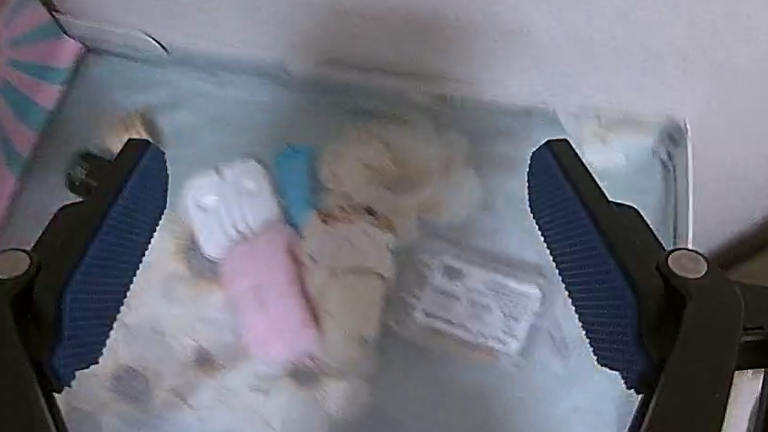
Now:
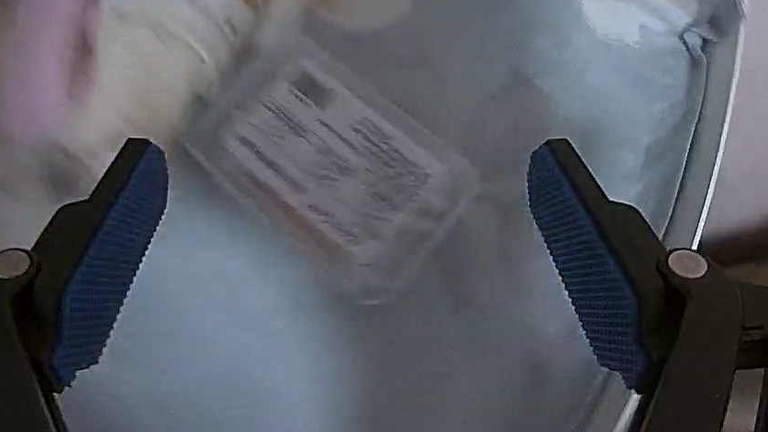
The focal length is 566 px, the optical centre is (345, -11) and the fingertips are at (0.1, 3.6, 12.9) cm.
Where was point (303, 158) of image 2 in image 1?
[461, 310]
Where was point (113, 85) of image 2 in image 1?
[339, 312]
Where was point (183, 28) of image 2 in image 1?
[371, 266]
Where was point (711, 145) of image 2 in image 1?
[685, 209]
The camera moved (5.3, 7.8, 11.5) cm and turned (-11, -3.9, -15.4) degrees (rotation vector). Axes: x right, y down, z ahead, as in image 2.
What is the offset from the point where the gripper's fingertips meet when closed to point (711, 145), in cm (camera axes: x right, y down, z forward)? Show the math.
Same point in image 1: (685, 209)
Lens distortion: too large to triangulate
Depth by eye ≈ 16.6 cm
Right of the camera ≈ 13.1 cm
Down from the camera ≈ 5.6 cm
Offset = (right, down, depth) - fingertips = (13.1, 5.6, 16.6) - (0.1, 3.6, 12.9) = (13.0, 2.0, 3.7) cm
Would closing now pinch that exact spot? no
